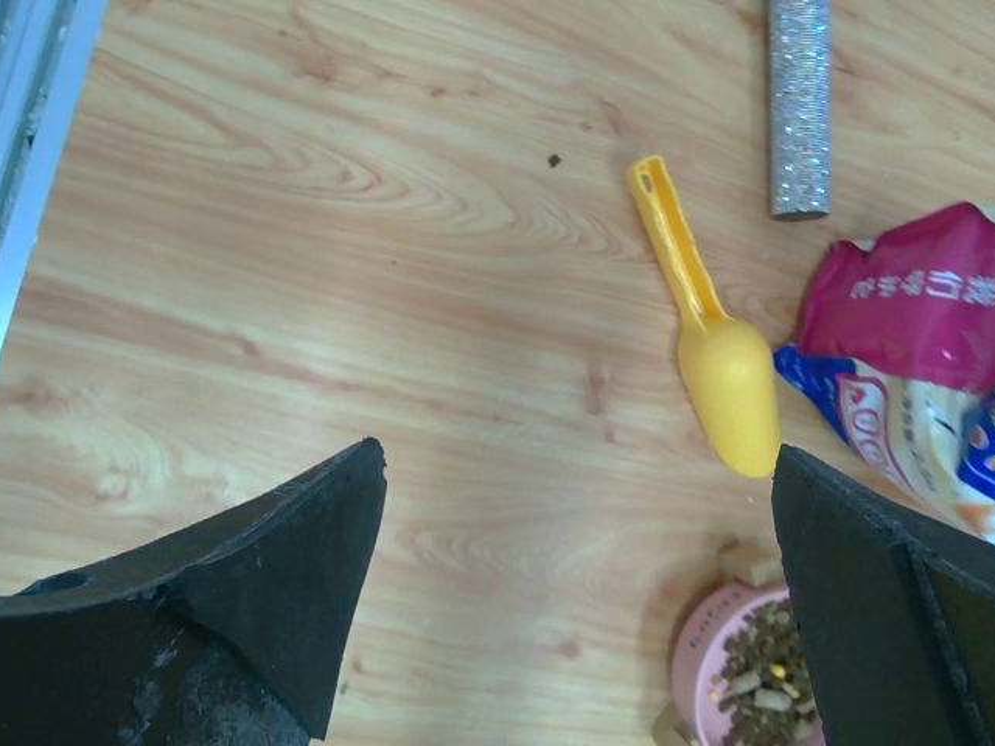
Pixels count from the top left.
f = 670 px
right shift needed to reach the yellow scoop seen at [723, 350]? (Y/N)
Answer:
Y.
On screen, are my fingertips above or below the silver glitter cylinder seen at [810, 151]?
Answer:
The fingertips appear below the silver glitter cylinder seen at [810, 151] in the 2D image.
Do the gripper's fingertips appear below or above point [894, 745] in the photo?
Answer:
In the photo, the gripper's fingertips are above point [894, 745].
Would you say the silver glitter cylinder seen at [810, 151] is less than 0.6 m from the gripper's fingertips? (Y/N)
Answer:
Y.
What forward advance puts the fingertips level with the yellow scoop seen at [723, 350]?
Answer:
The yellow scoop seen at [723, 350] lies ahead of the gripper tips, along the gripper axis, by 20.4 cm.
